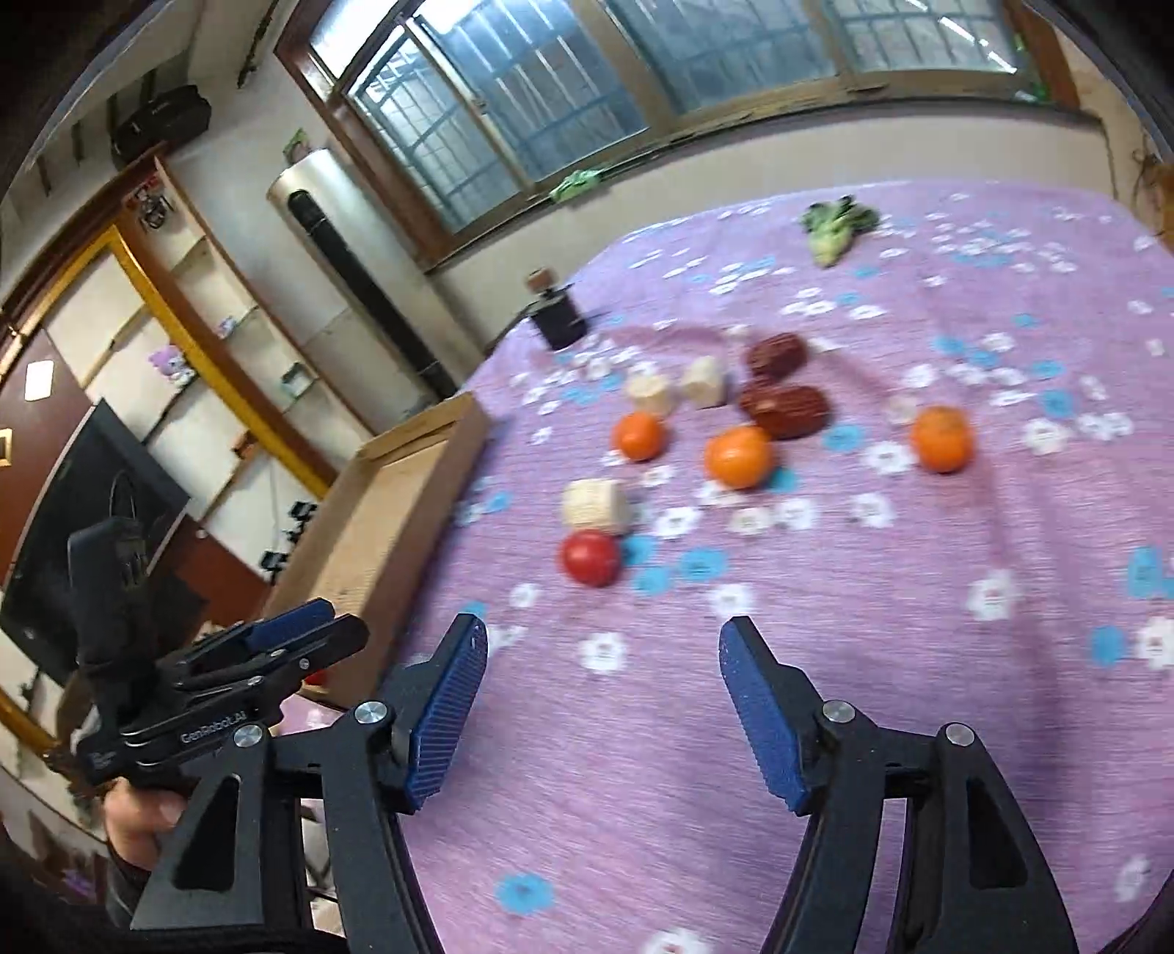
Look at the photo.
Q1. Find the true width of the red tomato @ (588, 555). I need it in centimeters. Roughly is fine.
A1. About 3 cm.

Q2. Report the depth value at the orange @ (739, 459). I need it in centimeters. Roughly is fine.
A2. 22 cm from the camera.

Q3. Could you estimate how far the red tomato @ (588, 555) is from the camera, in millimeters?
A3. I'd say 228 mm.

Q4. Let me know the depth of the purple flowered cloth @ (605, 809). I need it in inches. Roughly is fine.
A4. Approximately 6 in.

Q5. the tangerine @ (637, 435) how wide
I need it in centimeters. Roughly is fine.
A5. The tangerine @ (637, 435): about 3 cm.

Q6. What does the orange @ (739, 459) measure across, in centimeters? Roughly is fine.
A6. I'd say 4 cm.

